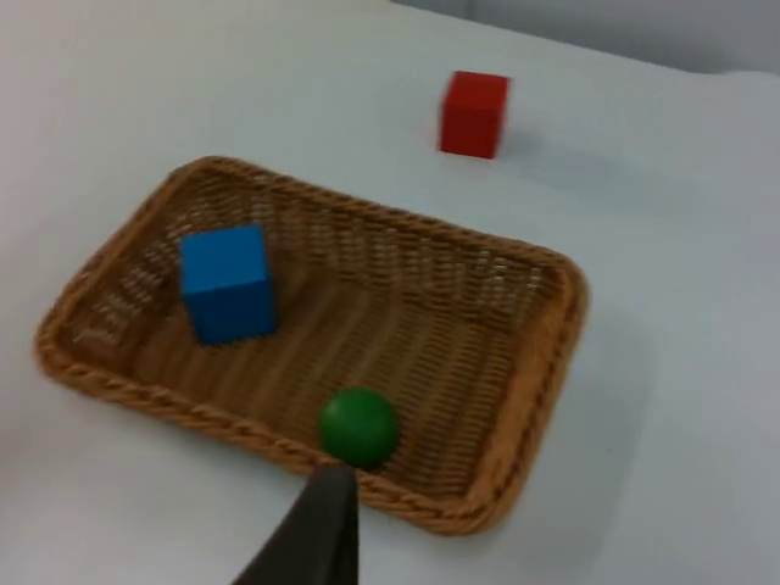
Does the blue cube located at <226, 279> come after or before the image centre in a left-to-right scan? Before
Scanning this photo from bottom to top, which do you reach first, the green ball or the red cube located at <475, 100>? The green ball
Turn the image a quarter turn anticlockwise: which of the blue cube located at <226, 279> or the green ball is then nearer the right-hand edge? The green ball
If the red cube located at <475, 100> stays put and the blue cube located at <226, 279> is nudged sideways toward it, is the blue cube located at <226, 279> nudged right or left? Right
If you moved each item into the custom-cut foam slot meant for the other, which would refuse to go in, the blue cube located at <226, 279> or the woven tan wicker basket located at <445, 317>? The woven tan wicker basket
For a product photo, which of the red cube located at <475, 100> or the woven tan wicker basket located at <445, 317> would fit in the smaller light tent? The red cube
